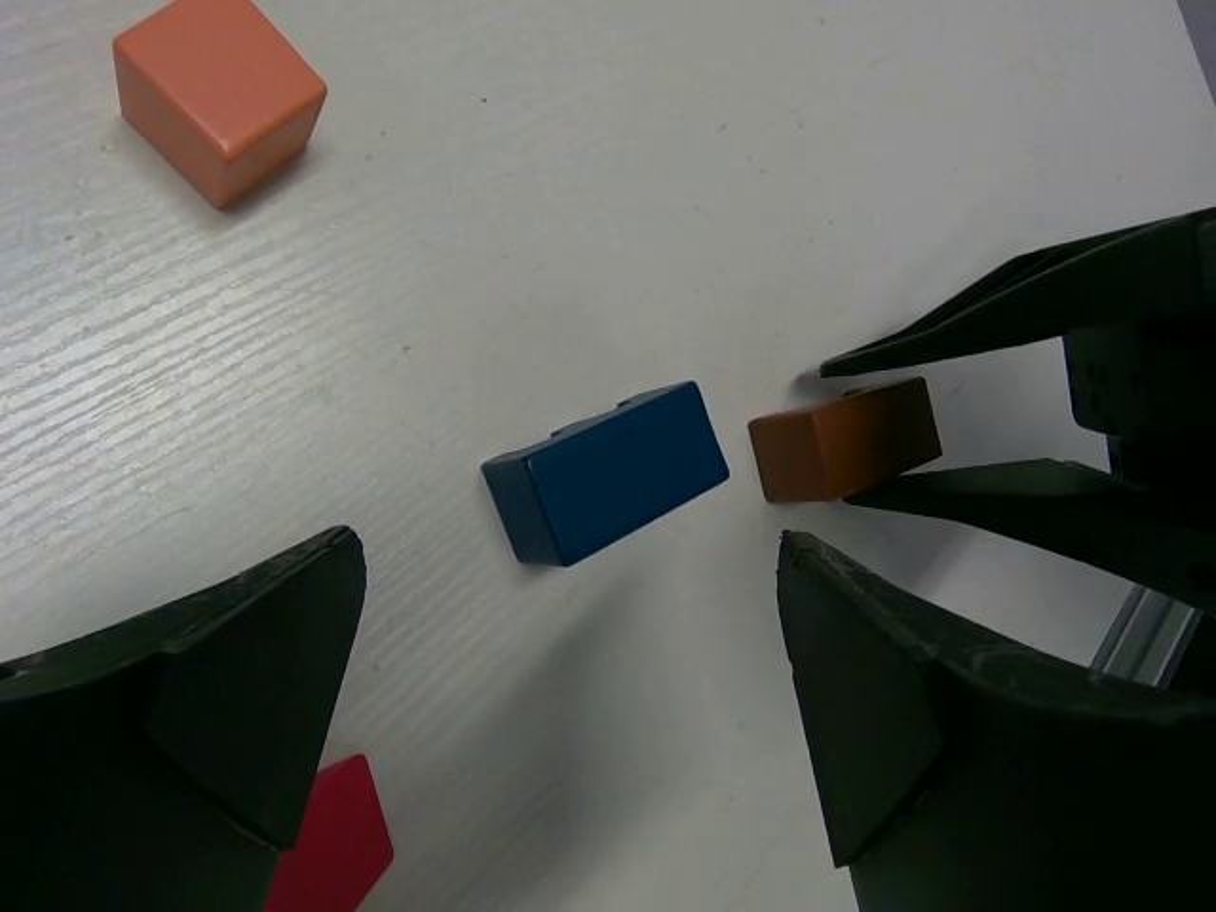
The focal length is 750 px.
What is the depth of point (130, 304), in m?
0.167
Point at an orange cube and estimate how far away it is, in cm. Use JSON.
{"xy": [217, 90], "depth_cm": 15.2}
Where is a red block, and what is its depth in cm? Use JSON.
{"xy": [339, 855], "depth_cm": 16.7}
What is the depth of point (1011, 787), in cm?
6.4
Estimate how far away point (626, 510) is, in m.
0.194
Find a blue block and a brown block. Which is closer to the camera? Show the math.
Blue block: at (572, 493), depth ≈ 18.7 cm
Brown block: at (829, 451), depth ≈ 23.4 cm
Comparison: 18.7 < 23.4
Answer: blue block
